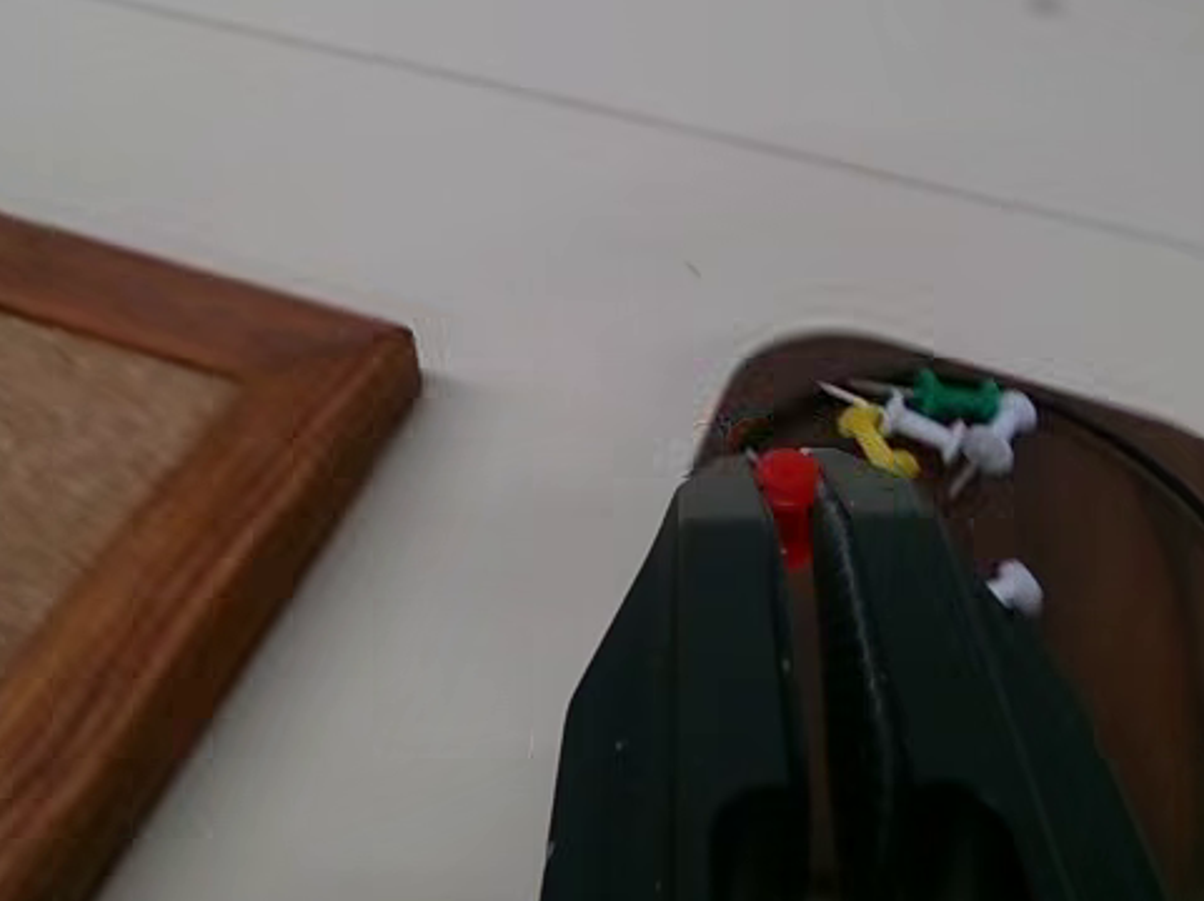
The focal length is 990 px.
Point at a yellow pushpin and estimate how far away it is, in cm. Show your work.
Pixel: (857, 421)
Opposite edges: (846, 407), (915, 476)
Apparent size = √((915 − 846)² + (476 − 407)²) = 98 px
Actual size ≈ 1.5 cm
Depth = focal length × actual size / apparent size = 990 × 1.5 / 98 = 15.2 cm
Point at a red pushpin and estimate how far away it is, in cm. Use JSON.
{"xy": [784, 474], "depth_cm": 9.1}
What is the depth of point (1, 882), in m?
0.098
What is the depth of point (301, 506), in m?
0.134
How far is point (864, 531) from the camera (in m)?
0.075
